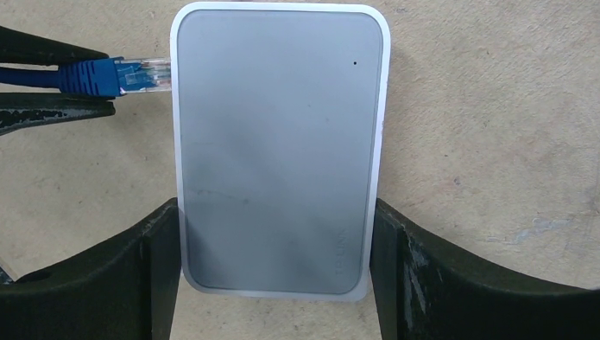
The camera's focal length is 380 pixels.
Please estimate how far the plug at (141, 77) lies from the spot at pixel (118, 182). (in cm) Leave out the unit.

8.6

What is the Euclidean distance between the spot at pixel (447, 30) and the spot at pixel (279, 73) in cm? Leave out the unit.

7.2

Estimate depth: the plug at (141, 77). (in cm) Leave out the unit.

12.5

does the spot at pixel (253, 73) exceed 30 centimeters in distance from the camera
Return a boolean.

false

Looking at this photo, what's the depth of the spot at pixel (118, 182) in cm? Leave out the unit.

19.0

What depth would a depth sensor at the camera report for the spot at pixel (248, 96) in cm? Leave out the unit.

12.1

